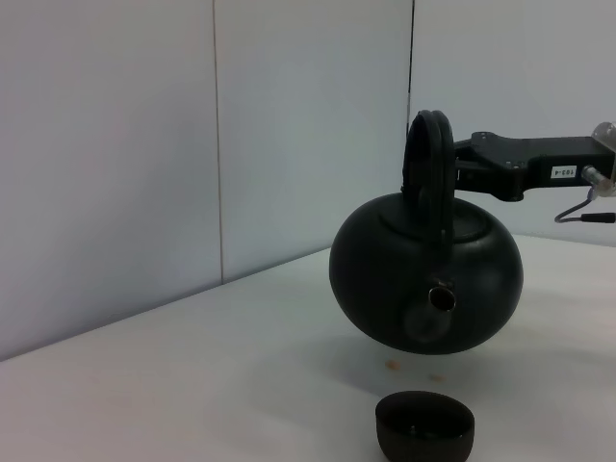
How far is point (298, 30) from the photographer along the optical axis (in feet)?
2.251

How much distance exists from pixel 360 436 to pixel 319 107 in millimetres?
479

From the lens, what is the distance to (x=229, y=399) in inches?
15.48

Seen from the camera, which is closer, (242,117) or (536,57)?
(242,117)

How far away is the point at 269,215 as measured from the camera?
0.697 metres

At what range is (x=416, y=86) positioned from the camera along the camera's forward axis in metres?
0.904

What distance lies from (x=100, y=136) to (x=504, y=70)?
1.883ft

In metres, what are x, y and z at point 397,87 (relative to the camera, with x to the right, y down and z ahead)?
(0.144, -0.219, 0.881)

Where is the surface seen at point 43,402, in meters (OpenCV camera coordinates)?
(-0.171, 0.113, 0.393)

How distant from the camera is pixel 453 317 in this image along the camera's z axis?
1.108ft

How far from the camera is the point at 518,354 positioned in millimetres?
458

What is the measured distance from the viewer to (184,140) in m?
0.579

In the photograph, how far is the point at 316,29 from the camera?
2.327 feet

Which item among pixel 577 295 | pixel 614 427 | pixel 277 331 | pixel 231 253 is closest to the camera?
pixel 614 427

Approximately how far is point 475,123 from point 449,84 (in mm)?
72

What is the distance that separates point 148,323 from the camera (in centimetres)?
53.1

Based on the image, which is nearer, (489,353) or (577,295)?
(489,353)

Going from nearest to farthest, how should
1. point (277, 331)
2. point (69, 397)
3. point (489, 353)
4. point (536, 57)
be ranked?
point (69, 397) → point (489, 353) → point (277, 331) → point (536, 57)

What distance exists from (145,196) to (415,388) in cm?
30.4

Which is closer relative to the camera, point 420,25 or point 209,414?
point 209,414

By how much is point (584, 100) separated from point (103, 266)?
0.636 metres

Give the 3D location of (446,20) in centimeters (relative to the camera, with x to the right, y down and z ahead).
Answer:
(20.9, -30.9, 85.8)

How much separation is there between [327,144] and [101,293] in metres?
0.359
